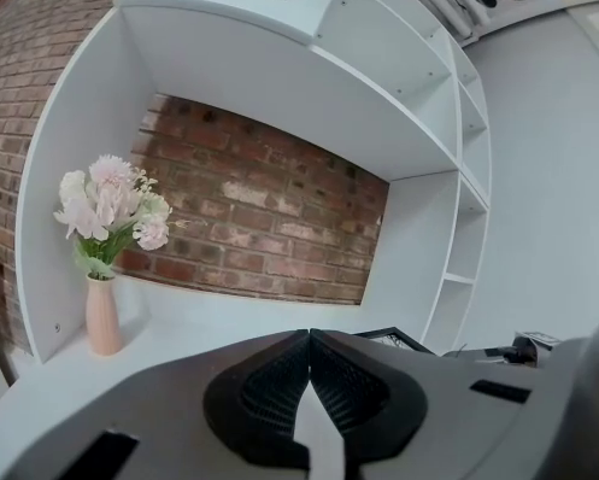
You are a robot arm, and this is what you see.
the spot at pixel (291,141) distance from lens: 19 inches
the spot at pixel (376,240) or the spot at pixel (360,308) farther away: the spot at pixel (376,240)
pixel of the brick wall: (256,224)
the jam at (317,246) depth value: not in the image
